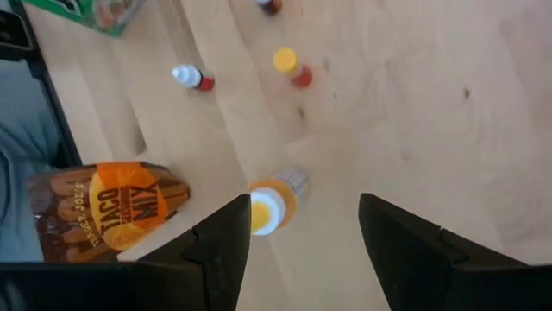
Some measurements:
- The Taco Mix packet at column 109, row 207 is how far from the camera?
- 22.2 centimetres from the camera.
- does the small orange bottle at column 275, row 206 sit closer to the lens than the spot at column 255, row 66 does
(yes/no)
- Yes.
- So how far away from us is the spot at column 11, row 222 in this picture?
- Its depth is about 64.1 centimetres.
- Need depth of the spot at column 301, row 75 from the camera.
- 22.5 centimetres or so.
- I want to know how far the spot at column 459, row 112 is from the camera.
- Roughly 21.7 centimetres.
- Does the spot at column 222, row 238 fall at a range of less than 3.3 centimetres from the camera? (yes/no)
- No.
